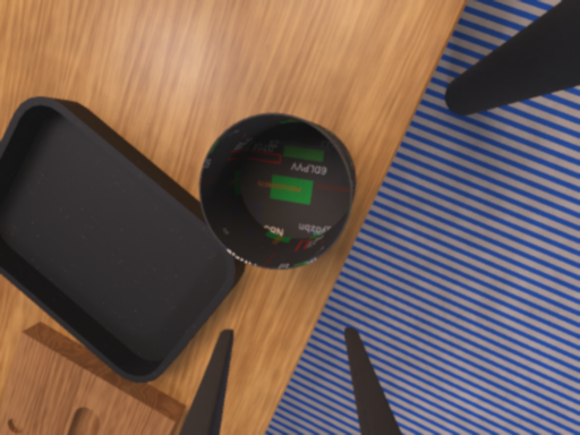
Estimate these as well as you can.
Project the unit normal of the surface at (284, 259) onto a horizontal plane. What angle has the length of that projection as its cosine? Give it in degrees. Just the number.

0

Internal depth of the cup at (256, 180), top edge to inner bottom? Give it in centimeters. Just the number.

7

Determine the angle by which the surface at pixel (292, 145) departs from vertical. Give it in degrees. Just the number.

90

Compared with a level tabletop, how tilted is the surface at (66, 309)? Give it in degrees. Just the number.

90

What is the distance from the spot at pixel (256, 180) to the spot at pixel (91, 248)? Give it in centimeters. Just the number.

17

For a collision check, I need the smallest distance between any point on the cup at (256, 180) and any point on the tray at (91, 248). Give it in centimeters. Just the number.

2

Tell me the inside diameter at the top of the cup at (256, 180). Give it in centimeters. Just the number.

9

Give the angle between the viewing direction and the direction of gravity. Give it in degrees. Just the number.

16

